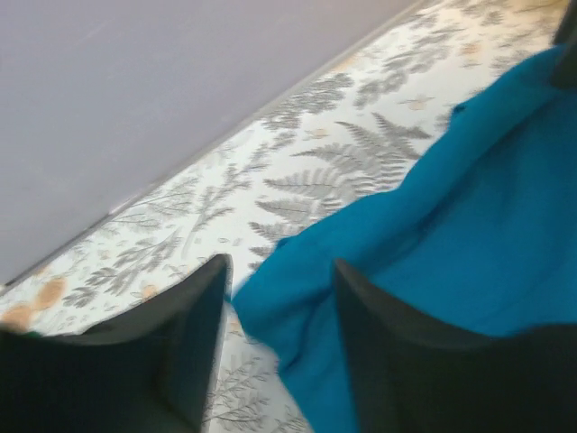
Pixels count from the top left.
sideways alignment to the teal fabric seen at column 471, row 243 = 10.0 centimeters to the right.
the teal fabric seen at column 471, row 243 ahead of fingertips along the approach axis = 2.6 centimeters.
